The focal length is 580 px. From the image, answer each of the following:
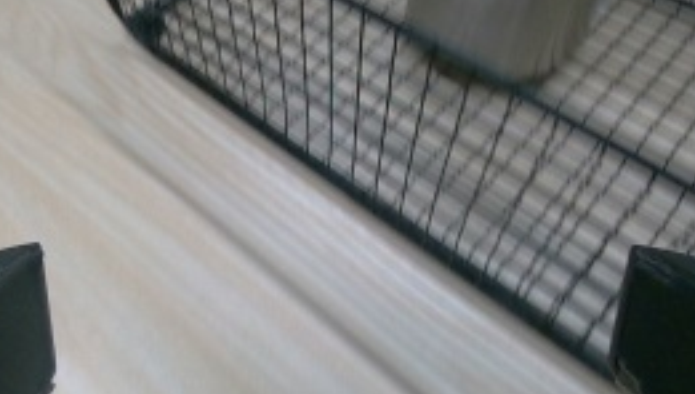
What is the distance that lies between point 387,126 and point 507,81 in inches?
4.72

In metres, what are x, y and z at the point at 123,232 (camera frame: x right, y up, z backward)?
(-0.100, -0.016, -0.249)

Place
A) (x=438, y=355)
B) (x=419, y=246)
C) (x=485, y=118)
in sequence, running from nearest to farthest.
(x=438, y=355) → (x=419, y=246) → (x=485, y=118)

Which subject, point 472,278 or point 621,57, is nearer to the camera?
point 472,278

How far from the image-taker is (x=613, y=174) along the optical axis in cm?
26.6

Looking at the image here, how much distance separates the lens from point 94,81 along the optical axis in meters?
0.301

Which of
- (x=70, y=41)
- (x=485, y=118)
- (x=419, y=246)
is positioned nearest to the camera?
(x=419, y=246)

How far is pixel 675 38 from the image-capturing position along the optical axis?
31.4 centimetres

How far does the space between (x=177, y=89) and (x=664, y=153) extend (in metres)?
0.232

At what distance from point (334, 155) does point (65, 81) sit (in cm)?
15.6

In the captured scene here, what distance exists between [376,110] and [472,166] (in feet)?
0.175

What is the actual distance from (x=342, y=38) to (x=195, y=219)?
0.425 ft

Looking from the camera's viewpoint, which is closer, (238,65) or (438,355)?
(438,355)

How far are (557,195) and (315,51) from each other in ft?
0.458

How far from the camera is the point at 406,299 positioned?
234 mm

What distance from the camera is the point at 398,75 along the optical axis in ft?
0.980

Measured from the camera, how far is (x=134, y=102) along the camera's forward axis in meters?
0.292

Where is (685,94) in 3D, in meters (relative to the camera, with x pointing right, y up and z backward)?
(0.157, 0.048, -0.293)

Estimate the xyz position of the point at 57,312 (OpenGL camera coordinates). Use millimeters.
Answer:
(-121, -48, -226)

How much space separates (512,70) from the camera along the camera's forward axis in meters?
0.278

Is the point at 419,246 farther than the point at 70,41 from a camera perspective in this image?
No

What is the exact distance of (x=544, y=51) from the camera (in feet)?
0.898

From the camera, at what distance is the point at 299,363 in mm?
218
